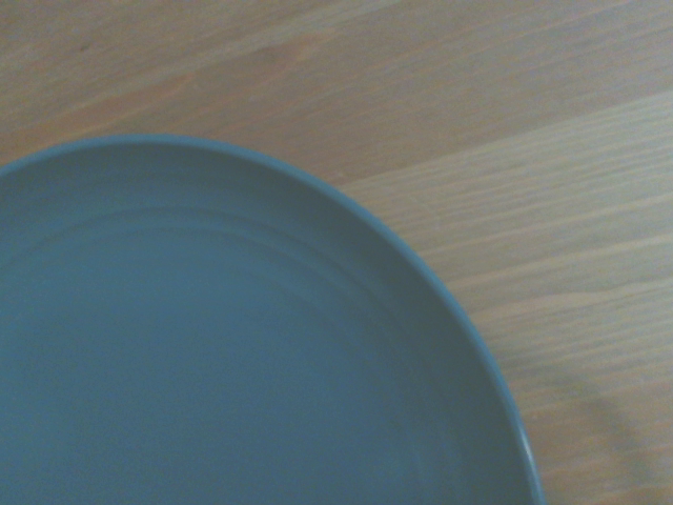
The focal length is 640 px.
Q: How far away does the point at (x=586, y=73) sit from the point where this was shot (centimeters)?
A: 16.8 centimeters.
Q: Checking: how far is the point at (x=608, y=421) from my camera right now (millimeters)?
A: 150 millimeters.
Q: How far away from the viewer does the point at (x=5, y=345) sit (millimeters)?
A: 187 millimeters.
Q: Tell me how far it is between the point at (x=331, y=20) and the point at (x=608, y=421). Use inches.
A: 5.2 inches.
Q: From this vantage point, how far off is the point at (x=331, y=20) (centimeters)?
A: 18.9 centimeters.
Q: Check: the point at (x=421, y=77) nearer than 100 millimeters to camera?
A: No.
